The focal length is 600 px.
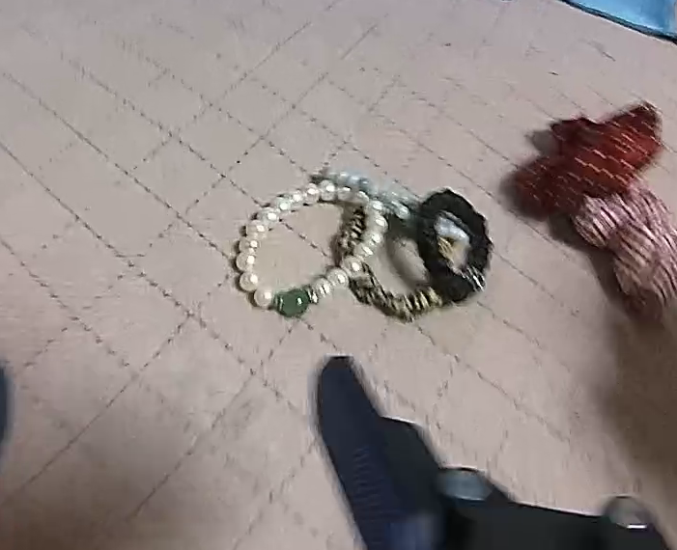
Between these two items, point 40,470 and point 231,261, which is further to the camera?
point 231,261

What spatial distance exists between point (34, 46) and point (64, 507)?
0.265 meters

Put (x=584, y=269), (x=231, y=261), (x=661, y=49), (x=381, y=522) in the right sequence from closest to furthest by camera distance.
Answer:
(x=381, y=522), (x=231, y=261), (x=584, y=269), (x=661, y=49)

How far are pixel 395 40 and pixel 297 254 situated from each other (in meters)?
0.196

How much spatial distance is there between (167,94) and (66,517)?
22.3cm

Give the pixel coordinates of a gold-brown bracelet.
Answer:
(372, 286)

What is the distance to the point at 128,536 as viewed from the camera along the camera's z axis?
0.599ft

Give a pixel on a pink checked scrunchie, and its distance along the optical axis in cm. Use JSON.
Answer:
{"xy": [642, 242], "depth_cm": 29.4}

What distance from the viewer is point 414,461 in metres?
0.090

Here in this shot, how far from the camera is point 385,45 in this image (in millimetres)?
375

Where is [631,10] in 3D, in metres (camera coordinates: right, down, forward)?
(0.321, -0.250, 0.517)

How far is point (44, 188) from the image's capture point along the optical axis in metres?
0.249

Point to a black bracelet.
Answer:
(459, 242)

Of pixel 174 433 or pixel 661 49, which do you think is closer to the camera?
pixel 174 433

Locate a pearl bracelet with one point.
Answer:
(270, 261)

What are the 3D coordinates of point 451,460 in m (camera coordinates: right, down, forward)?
(0.050, 0.075, 0.234)

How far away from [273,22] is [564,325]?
0.837 ft

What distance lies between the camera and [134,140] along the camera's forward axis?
0.912ft

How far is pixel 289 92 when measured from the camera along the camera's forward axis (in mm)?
326

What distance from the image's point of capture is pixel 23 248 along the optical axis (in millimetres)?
229

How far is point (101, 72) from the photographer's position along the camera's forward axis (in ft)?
0.982

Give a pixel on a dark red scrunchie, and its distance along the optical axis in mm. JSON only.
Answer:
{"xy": [589, 155], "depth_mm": 292}
